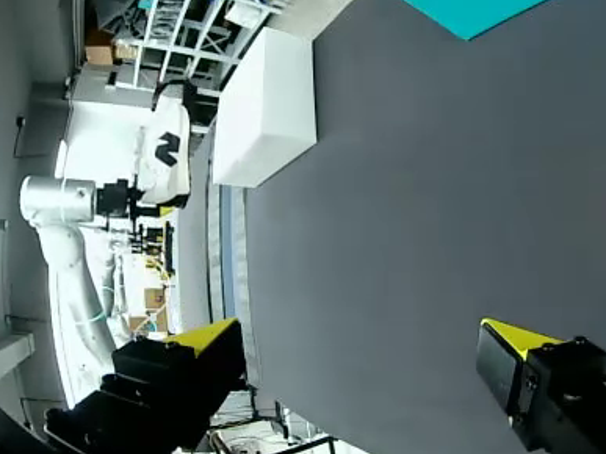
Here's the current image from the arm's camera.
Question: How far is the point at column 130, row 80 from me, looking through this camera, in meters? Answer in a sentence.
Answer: In camera coordinates, the point at column 130, row 80 has a depth of 4.32 m.

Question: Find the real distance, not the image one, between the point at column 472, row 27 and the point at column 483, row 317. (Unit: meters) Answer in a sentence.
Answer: The point at column 483, row 317 lies at a distance from the point at column 472, row 27 of about 0.39 m.

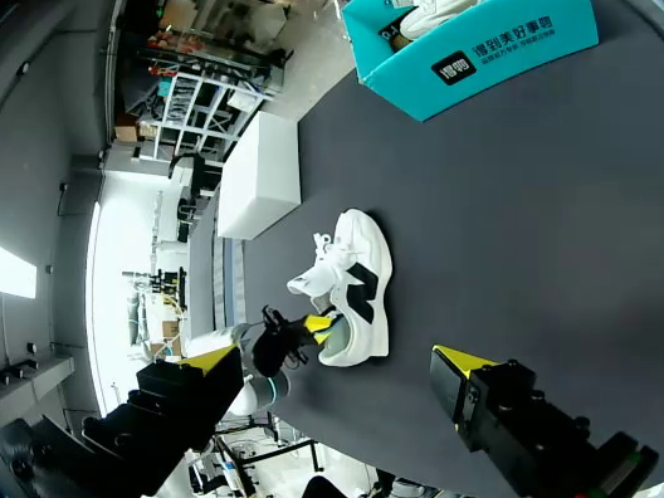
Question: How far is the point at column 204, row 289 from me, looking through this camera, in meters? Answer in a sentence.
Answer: In camera coordinates, the point at column 204, row 289 has a depth of 1.78 m.

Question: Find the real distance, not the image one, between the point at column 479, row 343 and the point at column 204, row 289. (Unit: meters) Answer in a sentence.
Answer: The point at column 204, row 289 lies at a distance from the point at column 479, row 343 of about 1.86 m.

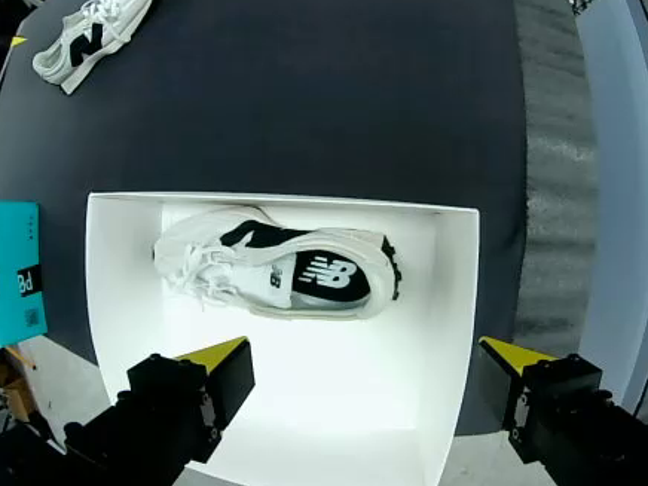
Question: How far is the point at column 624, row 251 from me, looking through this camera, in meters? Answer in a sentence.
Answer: In camera coordinates, the point at column 624, row 251 has a depth of 0.31 m.

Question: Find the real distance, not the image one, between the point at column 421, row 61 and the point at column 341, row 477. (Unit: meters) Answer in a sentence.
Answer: The point at column 341, row 477 lies at a distance from the point at column 421, row 61 of about 0.52 m.

